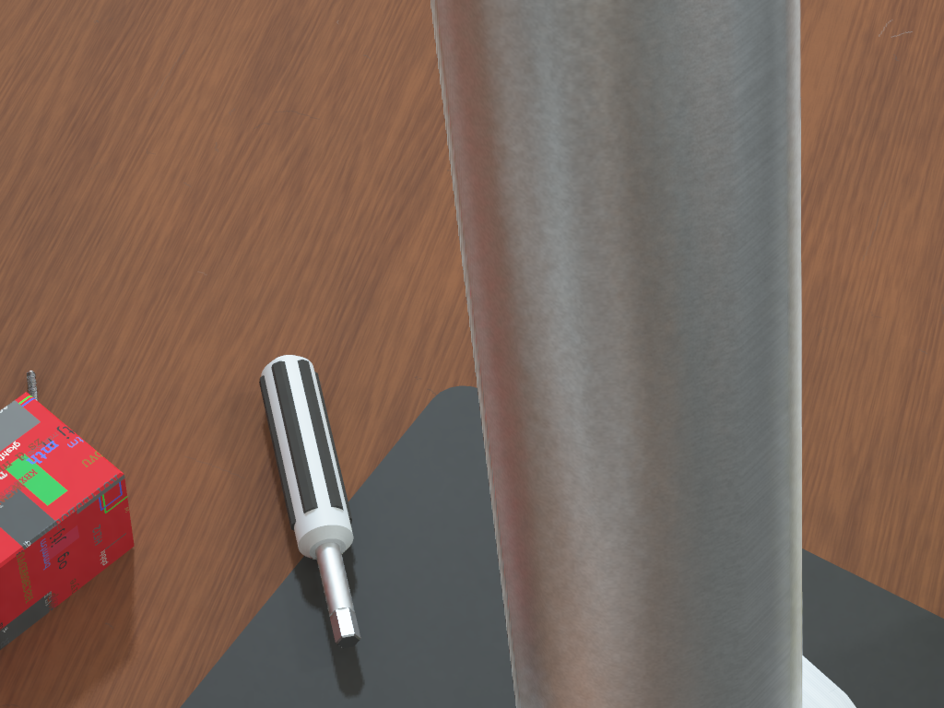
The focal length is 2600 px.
Input: How far is the screwdriver seen at <312, 480> to the spot at pixel <425, 29>?
A) 227mm
B) 799mm
C) 426mm
D) 121mm
Output: A
Input: Which one is closer up, the screwdriver seen at <312, 480> or the spot at pixel <439, 30>?
A) the spot at pixel <439, 30>
B) the screwdriver seen at <312, 480>
Output: A
Input: How much farther from the viewer is the spot at pixel <846, 673> than the spot at pixel <759, 435>?
A) 294mm
B) 643mm
C) 434mm
D) 952mm
Output: A
Input: What is the distance between the camera and the spot at pixel <698, 272>?
A) 456mm
B) 223mm
Output: A
Input: i need the depth for the spot at pixel <88, 547>
A) 478mm
B) 791mm
Output: B
Input: Estimate the camera's range to the spot at pixel <669, 22>.
A) 418mm
B) 244mm
Output: A
Input: depth from camera for the spot at pixel <425, 29>
A) 965mm
B) 1590mm
Output: A
